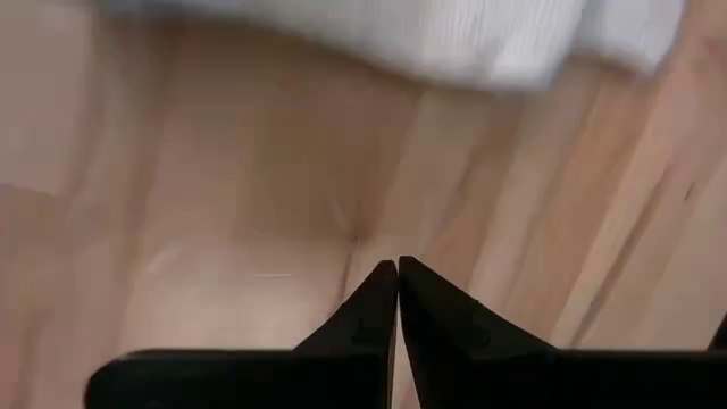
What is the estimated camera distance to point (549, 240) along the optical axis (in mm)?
132

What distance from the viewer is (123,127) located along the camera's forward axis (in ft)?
0.294

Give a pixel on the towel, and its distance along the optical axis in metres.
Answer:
[456, 33], 0.104 metres

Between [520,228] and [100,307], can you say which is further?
[520,228]

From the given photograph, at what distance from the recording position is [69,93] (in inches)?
3.35

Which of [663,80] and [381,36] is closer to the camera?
[381,36]

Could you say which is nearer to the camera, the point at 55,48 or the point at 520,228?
the point at 55,48

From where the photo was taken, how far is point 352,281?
11.6cm

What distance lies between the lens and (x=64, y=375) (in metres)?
0.101

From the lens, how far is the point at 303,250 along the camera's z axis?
0.359 ft

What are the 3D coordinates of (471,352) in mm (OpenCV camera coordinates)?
(16, 22, 55)

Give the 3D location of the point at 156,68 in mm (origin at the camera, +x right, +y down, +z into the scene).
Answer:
(-51, -34, 88)

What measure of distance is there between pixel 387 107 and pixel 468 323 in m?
0.064

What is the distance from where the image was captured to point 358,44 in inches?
3.87

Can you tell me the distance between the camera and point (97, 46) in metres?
0.084

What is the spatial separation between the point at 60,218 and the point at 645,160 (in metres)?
0.185

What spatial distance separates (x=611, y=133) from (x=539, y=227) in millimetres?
41

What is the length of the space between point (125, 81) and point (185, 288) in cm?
5.6
